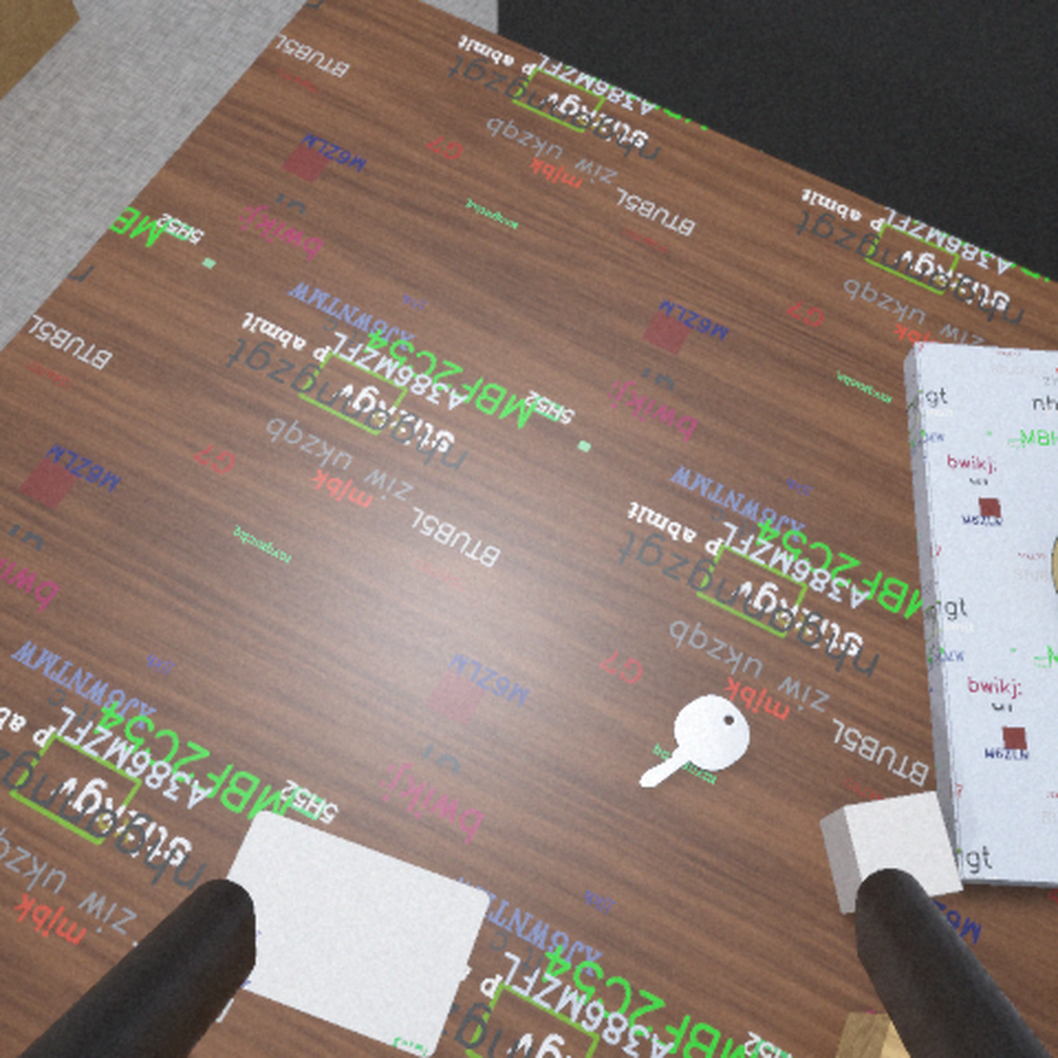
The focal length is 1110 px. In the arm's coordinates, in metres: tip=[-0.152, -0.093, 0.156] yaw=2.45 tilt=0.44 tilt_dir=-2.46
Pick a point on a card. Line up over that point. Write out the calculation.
Card: at (355, 933)
Where the gripper would land: (532, 966)
Error right in the picture ≈ -0.059 m
Error up in the picture ≈ 0.011 m
Picture right, in the arm's axes = (cos(yaw), sin(yaw)) = (cos(2.45), sin(2.45)) = (-0.770, 0.638)
Picture up, in the arm's axes = (-sin(yaw), cos(yaw)) = (-0.638, -0.770)
Move = error right · picture right + error up · picture up = -0.059 · (-0.770, 0.638) + 0.011 · (-0.638, -0.770) = (0.038, -0.046) m
Target = tip + move = (-0.152, -0.093) + (0.038, -0.046) = (-0.114, -0.139) m
Length of the move = √(0.038² + (-0.046)²) = 0.060 m
Already lined up (within 0.02 m)? 0.060 ≥ 0.02, so no
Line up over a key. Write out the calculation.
Key: at (704, 739)
Where the gripper would land: (532, 966)
Error right in the picture ≈ 0.061 m
Error up in the picture ≈ 0.075 m
Picture right, in the arm's axes = (cos(yaw), sin(yaw)) = (cos(2.45), sin(2.45)) = (-0.770, 0.638)
Picture up, in the arm's axes = (-sin(yaw), cos(yaw)) = (-0.638, -0.770)
Move = error right · picture right + error up · picture up = 0.061 · (-0.770, 0.638) + 0.075 · (-0.638, -0.770) = (-0.095, -0.019) m
Target = tip + move = (-0.152, -0.093) + (-0.095, -0.019) = (-0.247, -0.112) m
Length of the move = √((-0.095)² + (-0.019)²) = 0.097 m
Already lined up (within 0.02 m)? 0.097 ≥ 0.02, so no
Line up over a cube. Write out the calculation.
Cube: at (889, 845)
Where the gripper would land: (532, 966)
Error right in the picture ≈ 0.115 m
Error up in the picture ≈ 0.035 m
Picture right, in the arm's axes = (cos(yaw), sin(yaw)) = (cos(2.45), sin(2.45)) = (-0.770, 0.638)
Picture up, in the arm's axes = (-sin(yaw), cos(yaw)) = (-0.638, -0.770)
Move = error right · picture right + error up · picture up = 0.115 · (-0.770, 0.638) + 0.035 · (-0.638, -0.770) = (-0.111, 0.046) m
Target = tip + move = (-0.152, -0.093) + (-0.111, 0.046) = (-0.263, -0.047) m
Length of the move = √((-0.111)² + 0.046²) = 0.120 m
Already lined up (within 0.02 m)? 0.120 ≥ 0.02, so no
